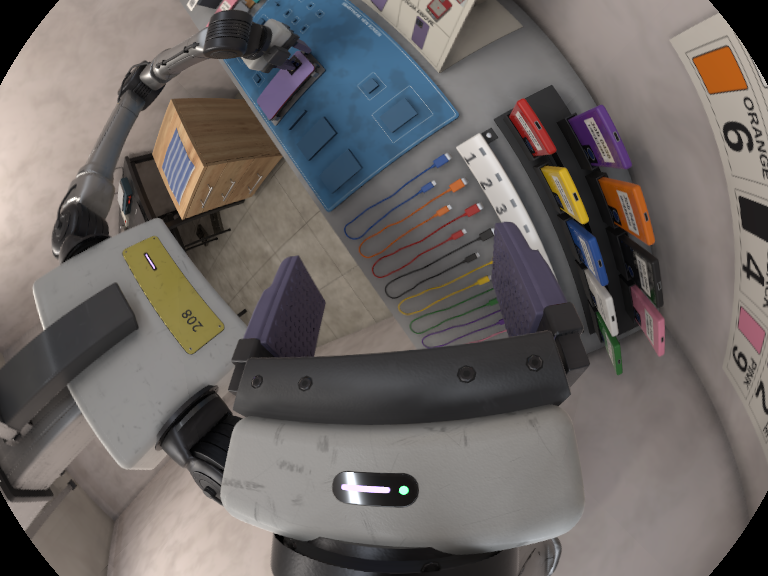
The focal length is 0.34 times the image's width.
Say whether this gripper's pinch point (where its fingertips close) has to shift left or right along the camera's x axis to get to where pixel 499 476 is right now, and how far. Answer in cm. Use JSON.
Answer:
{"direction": "right", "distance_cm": 1.6}

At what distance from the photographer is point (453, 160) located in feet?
1.371

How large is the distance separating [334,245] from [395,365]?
1532 millimetres

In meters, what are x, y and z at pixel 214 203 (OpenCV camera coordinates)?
(-0.985, -0.491, 1.246)

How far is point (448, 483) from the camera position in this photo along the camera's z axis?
1.65 inches

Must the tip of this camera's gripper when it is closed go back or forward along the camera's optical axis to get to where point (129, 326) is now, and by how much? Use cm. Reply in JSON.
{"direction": "forward", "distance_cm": 7.5}

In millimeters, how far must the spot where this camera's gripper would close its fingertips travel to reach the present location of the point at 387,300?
480

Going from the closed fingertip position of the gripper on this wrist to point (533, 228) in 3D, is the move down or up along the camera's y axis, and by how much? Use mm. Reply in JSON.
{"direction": "up", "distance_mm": 91}

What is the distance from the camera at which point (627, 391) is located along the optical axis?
32.1cm

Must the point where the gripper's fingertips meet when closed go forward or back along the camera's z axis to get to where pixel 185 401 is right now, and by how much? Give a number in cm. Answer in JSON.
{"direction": "forward", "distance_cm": 9.4}

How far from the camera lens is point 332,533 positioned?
38 mm

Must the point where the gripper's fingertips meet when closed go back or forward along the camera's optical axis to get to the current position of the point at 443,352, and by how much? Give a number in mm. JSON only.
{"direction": "back", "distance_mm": 66}

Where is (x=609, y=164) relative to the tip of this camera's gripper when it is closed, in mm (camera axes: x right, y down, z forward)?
(259, -136, 72)

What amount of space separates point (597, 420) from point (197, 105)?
195.3 cm

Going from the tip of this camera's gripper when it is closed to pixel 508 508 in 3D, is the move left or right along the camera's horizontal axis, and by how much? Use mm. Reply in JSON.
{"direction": "right", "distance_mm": 17}

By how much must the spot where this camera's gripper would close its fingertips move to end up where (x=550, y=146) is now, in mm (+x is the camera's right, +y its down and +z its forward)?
(184, -152, 97)

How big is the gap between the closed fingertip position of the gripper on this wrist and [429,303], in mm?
452

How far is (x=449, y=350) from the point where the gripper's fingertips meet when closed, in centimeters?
7.2

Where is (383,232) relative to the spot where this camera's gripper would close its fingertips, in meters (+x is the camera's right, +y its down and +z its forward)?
(-0.009, -0.105, 0.404)
